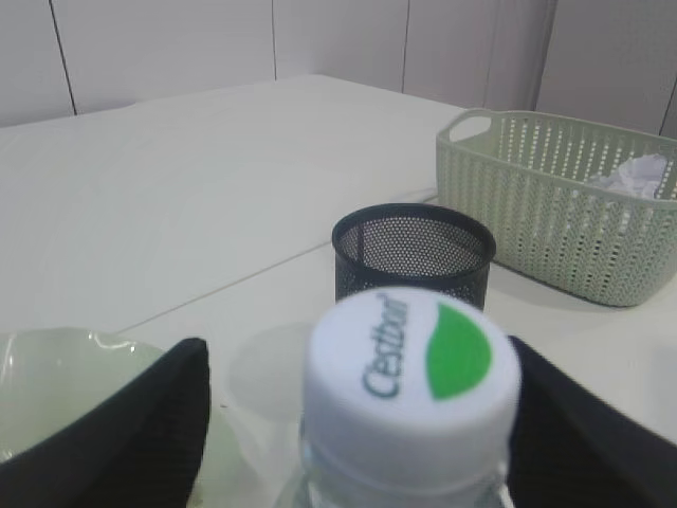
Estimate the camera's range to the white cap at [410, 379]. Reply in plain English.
The camera is 7.8 cm from the white cap at [410, 379].
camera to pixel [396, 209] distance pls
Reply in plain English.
It's about 30.8 cm away.
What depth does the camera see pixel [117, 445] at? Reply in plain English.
Around 7.5 cm.
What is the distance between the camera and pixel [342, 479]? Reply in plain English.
Estimated at 8.7 cm.
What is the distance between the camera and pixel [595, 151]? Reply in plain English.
The camera is 49.7 cm from pixel [595, 151].
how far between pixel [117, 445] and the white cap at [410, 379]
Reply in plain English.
About 4.3 cm.
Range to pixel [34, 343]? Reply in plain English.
27.4 cm or so.
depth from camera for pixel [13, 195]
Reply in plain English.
56.1 cm.
